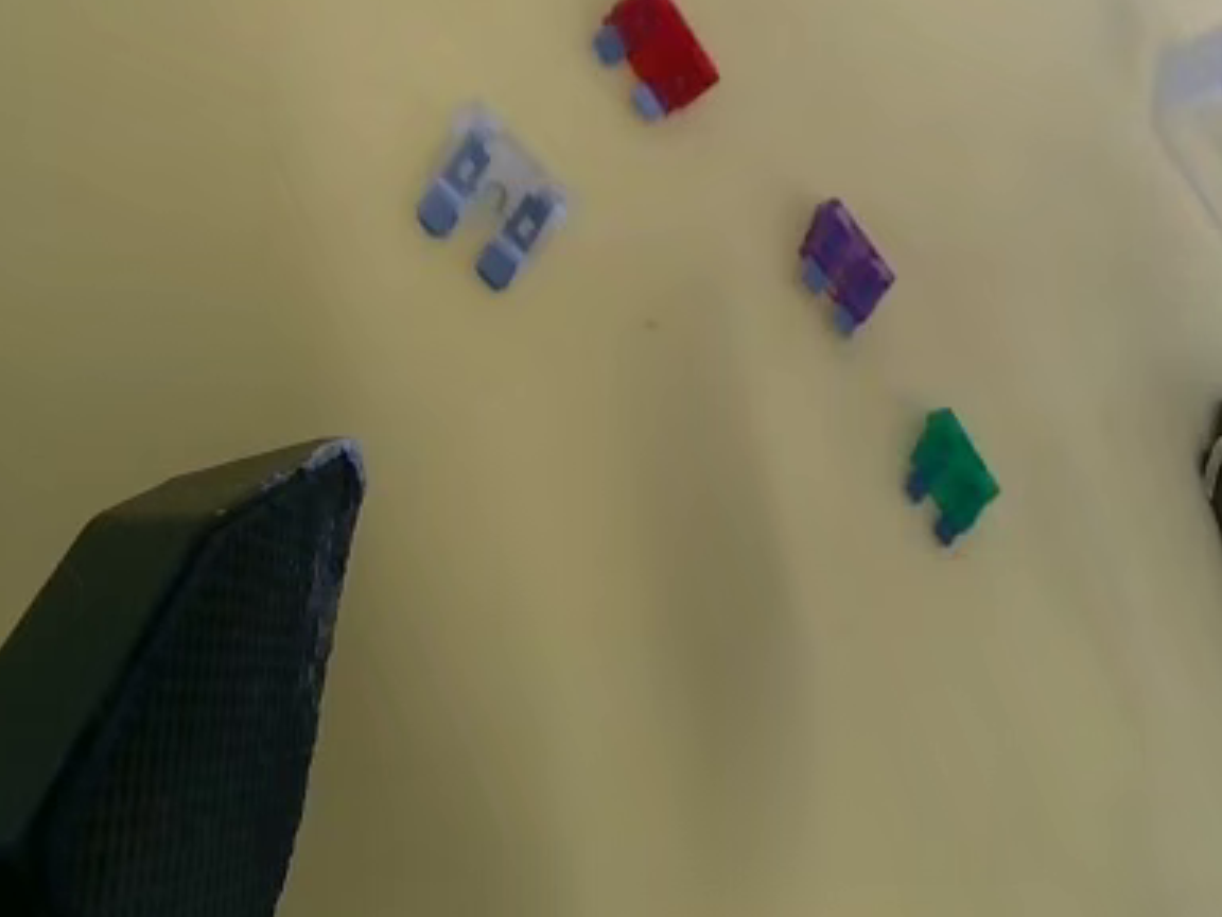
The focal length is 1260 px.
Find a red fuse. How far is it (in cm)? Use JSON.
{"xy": [644, 30], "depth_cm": 18.1}
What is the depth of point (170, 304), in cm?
12.3
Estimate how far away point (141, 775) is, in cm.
6.3
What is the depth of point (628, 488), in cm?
15.8
